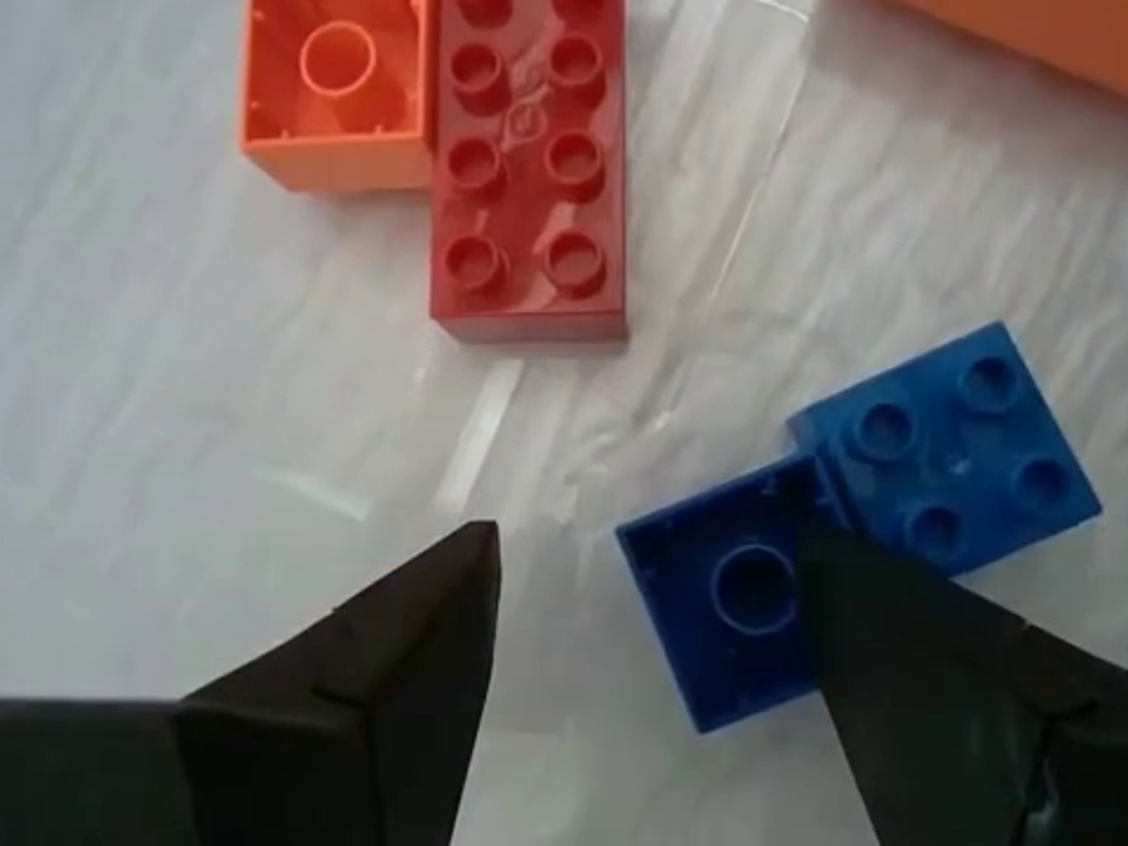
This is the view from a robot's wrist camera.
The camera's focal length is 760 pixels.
Someone wants to drag the red block at pixel <529, 172> to the small square blue plastic brick at pixel <936, 438>. Do they drag it right or left in the picture?
1: left
2: right
2
Is the width of the small square blue plastic brick at pixel <936, 438> under 5cm?
1: No
2: Yes
2
With the red block at pixel <529, 172> as the fixed target, is the small square blue plastic brick at pixel <936, 438> moved down or up in the image?
1: up
2: down
1
